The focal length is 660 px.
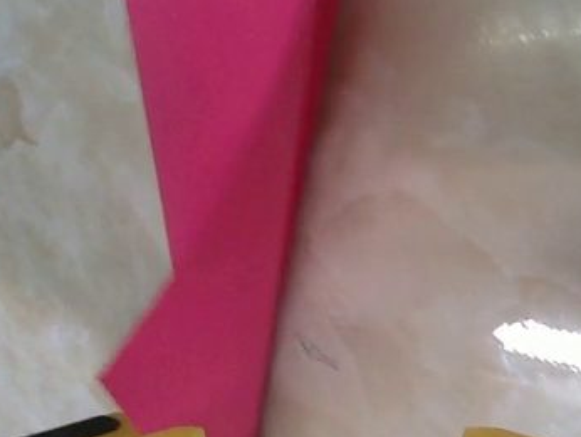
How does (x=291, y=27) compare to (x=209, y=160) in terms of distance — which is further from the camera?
(x=209, y=160)

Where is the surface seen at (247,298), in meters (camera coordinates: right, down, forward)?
(-0.011, 0.020, 0.171)

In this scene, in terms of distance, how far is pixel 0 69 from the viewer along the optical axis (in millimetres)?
245

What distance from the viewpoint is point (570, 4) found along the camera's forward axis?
9.9cm

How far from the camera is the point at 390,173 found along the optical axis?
0.439 ft

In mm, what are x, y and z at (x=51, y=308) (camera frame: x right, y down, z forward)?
(-99, 37, 280)

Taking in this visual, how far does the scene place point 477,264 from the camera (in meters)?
0.125

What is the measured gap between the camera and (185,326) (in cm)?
18.0

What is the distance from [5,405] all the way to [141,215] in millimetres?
219

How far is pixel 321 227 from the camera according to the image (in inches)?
6.00

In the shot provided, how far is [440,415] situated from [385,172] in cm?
5.5

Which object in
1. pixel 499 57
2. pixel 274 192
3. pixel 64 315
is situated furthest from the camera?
pixel 64 315

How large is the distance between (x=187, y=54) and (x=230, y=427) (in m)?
0.103

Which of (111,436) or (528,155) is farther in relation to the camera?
(111,436)

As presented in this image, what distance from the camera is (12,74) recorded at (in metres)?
0.240

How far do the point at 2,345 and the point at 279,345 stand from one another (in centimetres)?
21.6

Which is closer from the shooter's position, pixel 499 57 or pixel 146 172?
pixel 499 57

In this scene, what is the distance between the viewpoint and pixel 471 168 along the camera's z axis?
12.0cm

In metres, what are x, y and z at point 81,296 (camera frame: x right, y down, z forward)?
(-0.079, 0.029, 0.255)

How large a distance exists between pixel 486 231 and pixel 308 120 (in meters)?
0.045

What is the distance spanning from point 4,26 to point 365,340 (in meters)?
0.171

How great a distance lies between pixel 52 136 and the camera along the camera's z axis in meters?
0.232

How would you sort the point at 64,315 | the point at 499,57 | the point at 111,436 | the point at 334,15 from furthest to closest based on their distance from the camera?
the point at 64,315
the point at 111,436
the point at 334,15
the point at 499,57
